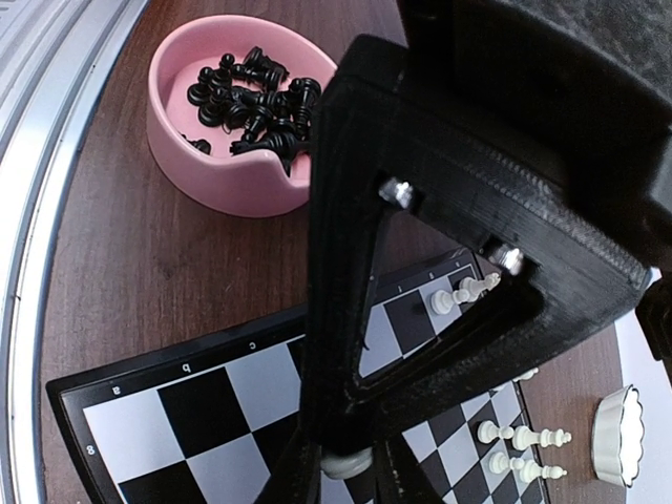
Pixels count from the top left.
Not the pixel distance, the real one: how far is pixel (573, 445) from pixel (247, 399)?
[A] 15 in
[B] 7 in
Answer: A
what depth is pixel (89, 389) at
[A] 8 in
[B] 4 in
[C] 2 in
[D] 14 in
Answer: B
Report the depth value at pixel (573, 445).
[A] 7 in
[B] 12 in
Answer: B
